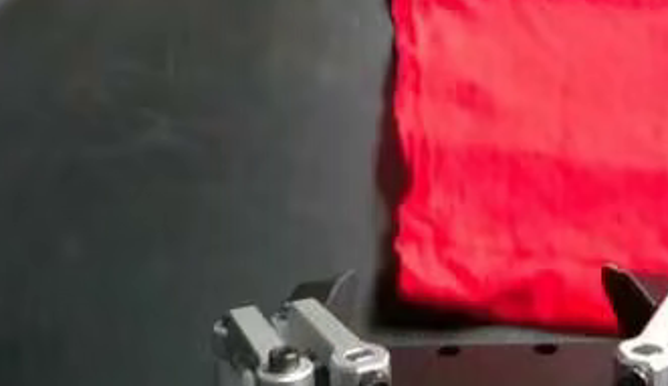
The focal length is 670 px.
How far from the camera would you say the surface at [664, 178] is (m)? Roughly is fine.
0.28 m or so.
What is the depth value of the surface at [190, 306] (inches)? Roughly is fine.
It's about 9 in away.
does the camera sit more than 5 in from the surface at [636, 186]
Yes.
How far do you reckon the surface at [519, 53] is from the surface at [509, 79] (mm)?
That's roughly 32 mm.
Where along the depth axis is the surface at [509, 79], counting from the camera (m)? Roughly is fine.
Roughly 0.34 m.
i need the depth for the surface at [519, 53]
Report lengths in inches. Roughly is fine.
The depth is 14 in.
